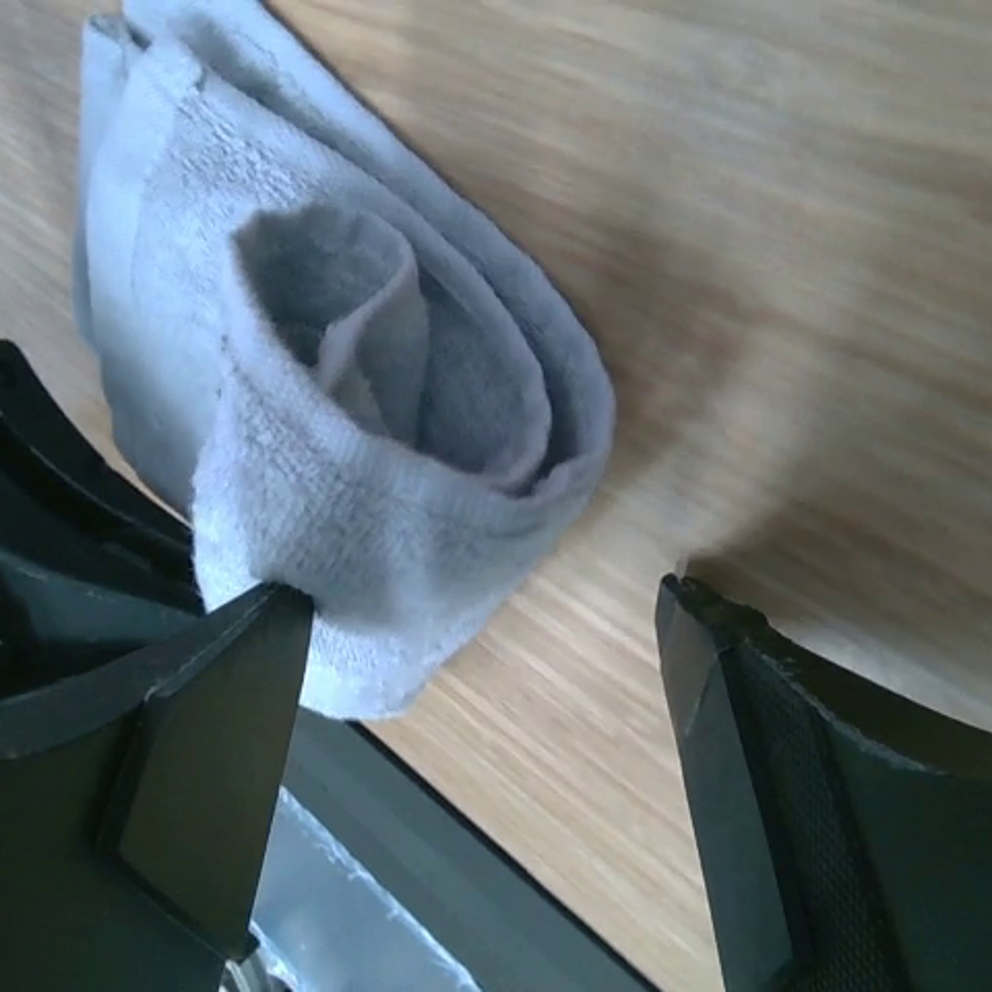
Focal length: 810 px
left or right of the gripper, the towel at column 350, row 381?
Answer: Left
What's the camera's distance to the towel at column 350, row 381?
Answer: Around 127 mm
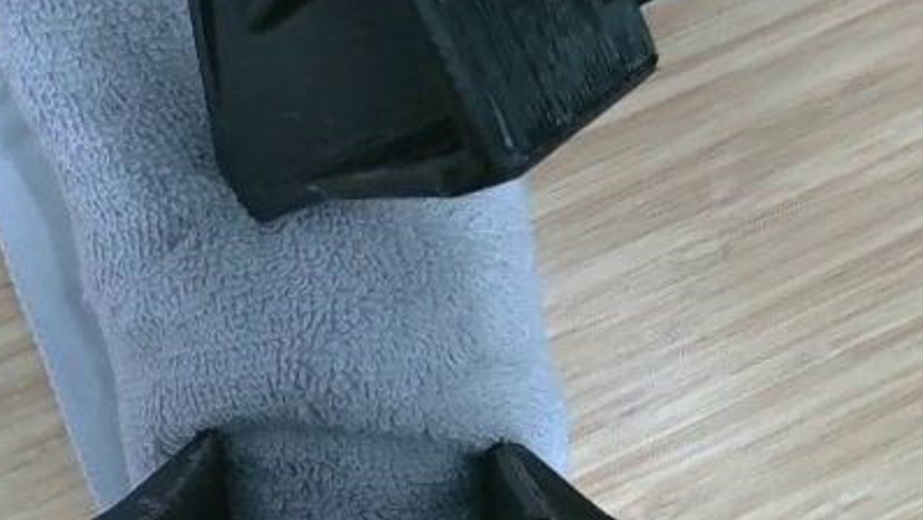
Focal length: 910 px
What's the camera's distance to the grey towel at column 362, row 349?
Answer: Around 136 mm
